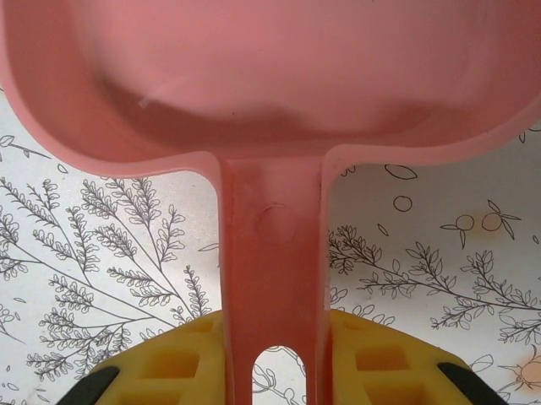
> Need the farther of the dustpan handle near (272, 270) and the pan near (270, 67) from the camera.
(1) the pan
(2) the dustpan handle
(1) the pan
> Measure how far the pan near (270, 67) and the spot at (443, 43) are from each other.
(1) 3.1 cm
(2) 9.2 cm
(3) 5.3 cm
(3) 5.3 cm
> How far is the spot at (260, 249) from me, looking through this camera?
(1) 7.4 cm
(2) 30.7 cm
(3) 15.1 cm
(1) 7.4 cm
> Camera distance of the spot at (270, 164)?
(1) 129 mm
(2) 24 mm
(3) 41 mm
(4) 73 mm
(4) 73 mm
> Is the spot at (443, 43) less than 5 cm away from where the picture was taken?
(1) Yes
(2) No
(2) No
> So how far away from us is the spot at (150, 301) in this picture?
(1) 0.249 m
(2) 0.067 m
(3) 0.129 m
(3) 0.129 m
